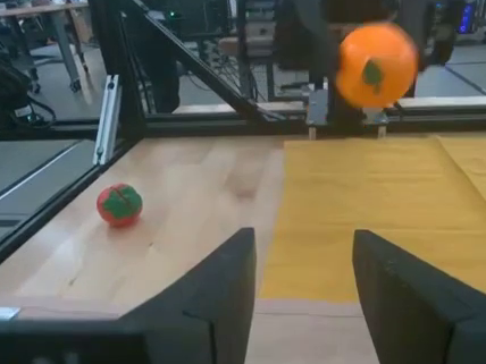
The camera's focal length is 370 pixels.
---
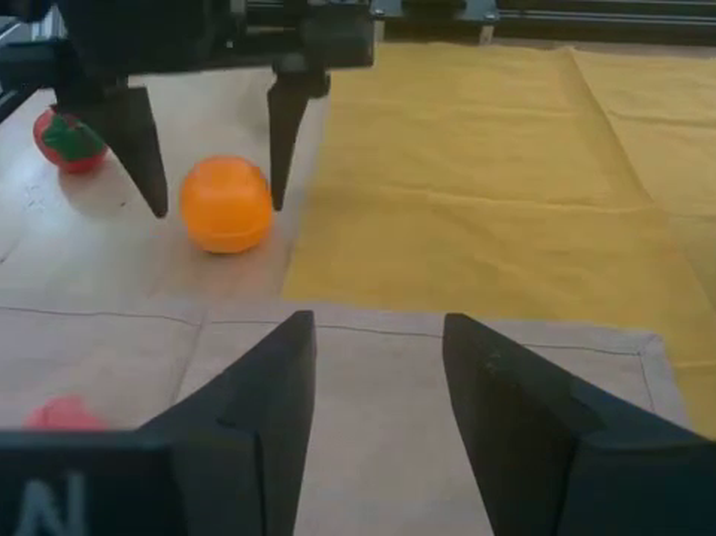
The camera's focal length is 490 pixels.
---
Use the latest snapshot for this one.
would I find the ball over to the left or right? left
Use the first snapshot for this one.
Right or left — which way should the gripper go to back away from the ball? right
